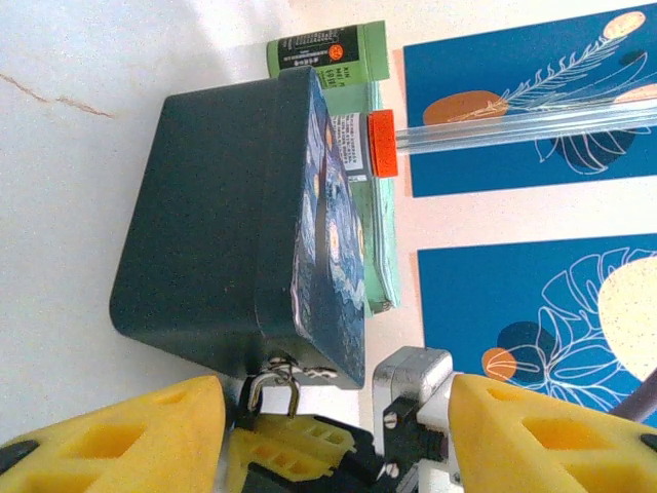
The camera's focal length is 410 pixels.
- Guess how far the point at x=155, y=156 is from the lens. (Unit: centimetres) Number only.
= 18.1
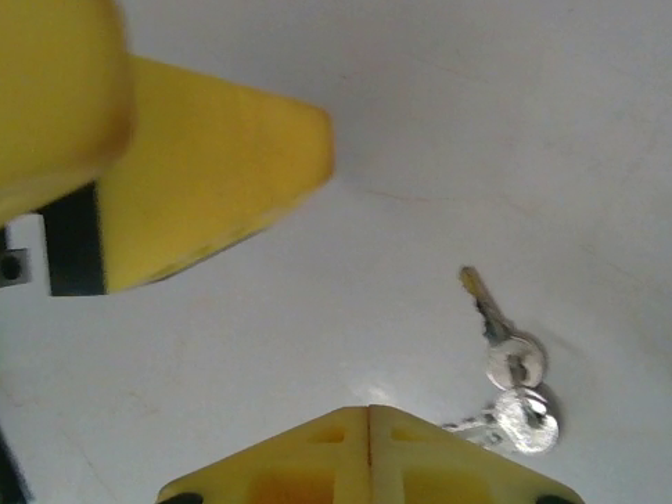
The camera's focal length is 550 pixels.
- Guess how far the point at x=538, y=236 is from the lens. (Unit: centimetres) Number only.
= 15.3
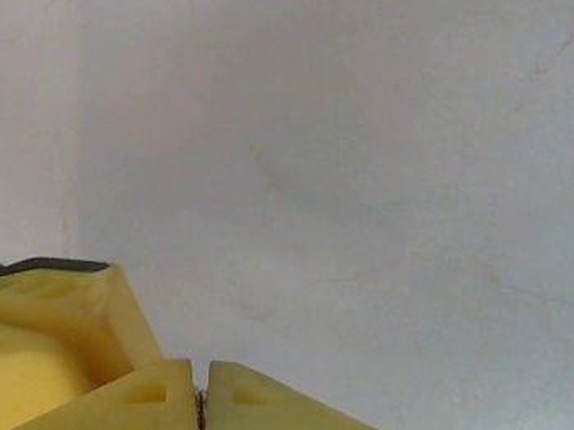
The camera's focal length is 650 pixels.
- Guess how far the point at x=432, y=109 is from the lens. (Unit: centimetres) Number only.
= 21.5
